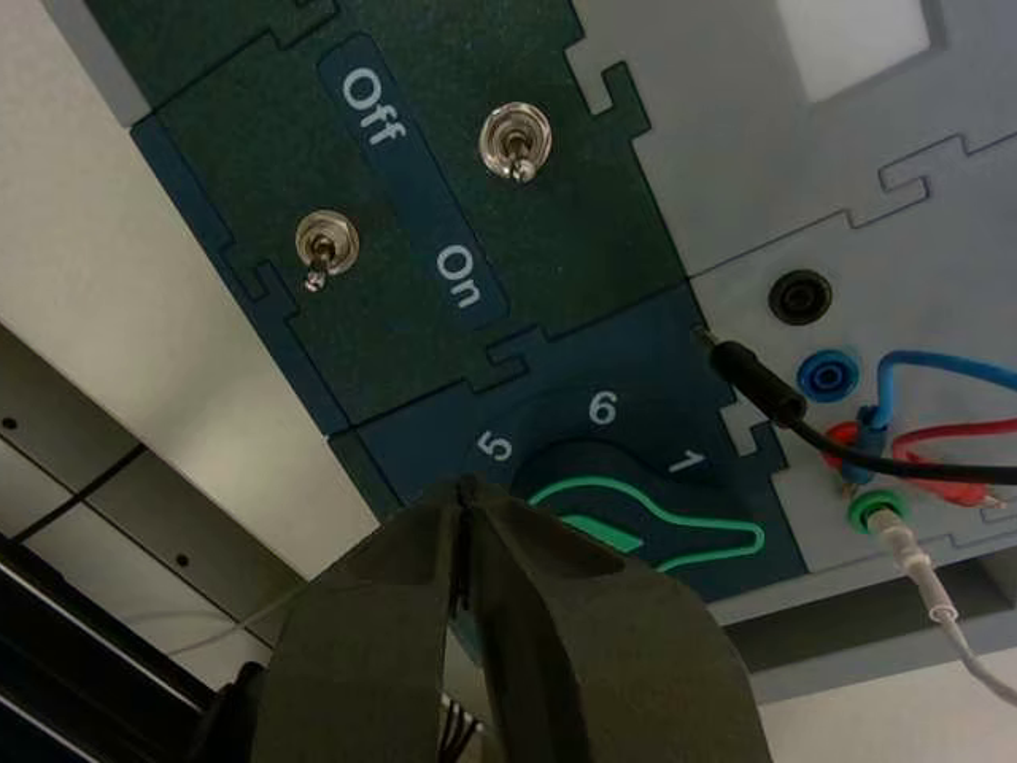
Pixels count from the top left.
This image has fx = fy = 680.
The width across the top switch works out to 1.7 cm.
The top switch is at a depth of 16.0 cm.
